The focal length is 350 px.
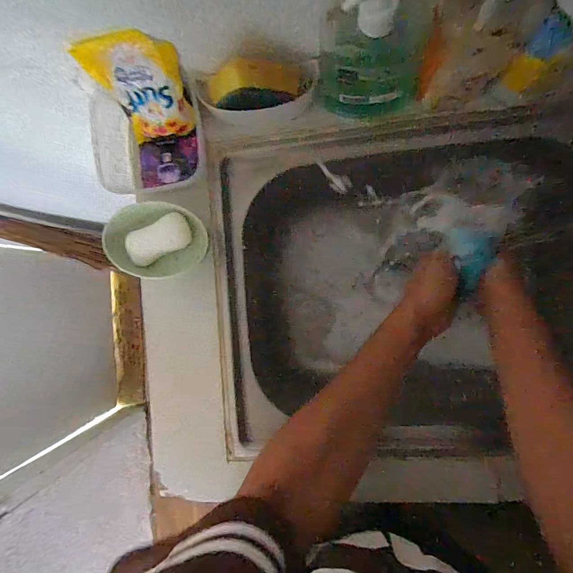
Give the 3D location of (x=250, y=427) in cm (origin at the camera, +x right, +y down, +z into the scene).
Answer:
(-4.6, 17.9, 44.2)

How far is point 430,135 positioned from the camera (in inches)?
15.70

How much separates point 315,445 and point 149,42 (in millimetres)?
431

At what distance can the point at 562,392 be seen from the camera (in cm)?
32.4

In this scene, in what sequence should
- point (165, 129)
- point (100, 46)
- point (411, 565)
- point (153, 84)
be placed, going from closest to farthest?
point (411, 565)
point (100, 46)
point (153, 84)
point (165, 129)

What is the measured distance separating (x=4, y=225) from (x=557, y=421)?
0.564 m

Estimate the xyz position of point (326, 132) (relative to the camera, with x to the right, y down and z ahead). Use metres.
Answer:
(0.049, -0.189, 0.427)

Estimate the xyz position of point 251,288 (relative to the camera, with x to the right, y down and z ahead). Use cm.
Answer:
(-4.6, 0.3, 45.7)

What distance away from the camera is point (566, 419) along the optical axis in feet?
1.033

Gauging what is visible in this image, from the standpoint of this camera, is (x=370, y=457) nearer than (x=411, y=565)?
No

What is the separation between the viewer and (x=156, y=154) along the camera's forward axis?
43.9 centimetres

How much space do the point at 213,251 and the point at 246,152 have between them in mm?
132

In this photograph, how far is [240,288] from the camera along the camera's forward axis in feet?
1.477

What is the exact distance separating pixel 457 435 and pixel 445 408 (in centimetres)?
2.7

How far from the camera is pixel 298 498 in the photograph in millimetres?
331

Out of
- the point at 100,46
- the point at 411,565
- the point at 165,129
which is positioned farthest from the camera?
the point at 165,129

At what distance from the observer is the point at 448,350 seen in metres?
0.383

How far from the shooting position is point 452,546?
0.305m

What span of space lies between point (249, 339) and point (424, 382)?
0.704ft

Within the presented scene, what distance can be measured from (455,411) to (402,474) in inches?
3.31

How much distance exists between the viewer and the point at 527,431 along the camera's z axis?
32.8 centimetres

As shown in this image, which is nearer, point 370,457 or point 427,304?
point 370,457
